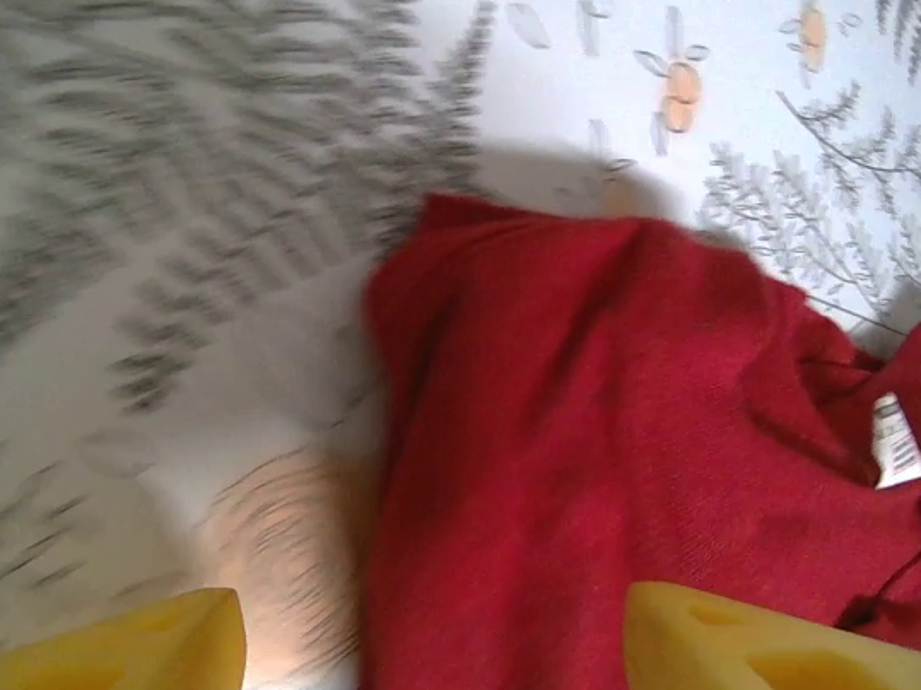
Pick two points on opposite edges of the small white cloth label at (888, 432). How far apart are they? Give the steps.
Physical span ~ 2.1 cm
Edge pixels: (878, 398), (904, 481)
Apparent span = sqrt((904 - 878)**2 + (481 - 398)**2) = 87 px
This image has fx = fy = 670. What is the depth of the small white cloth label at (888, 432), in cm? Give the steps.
Distance = focal length * physical span / apparent span = 670 * 2.1 / 87 = 16.2 cm
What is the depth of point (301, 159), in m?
0.10
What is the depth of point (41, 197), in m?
0.09
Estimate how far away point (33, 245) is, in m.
0.09
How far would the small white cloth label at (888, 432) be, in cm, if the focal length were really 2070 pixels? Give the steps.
Distance = focal length * physical span / apparent span = 2070 * 2.1 / 87 = 50.0 cm
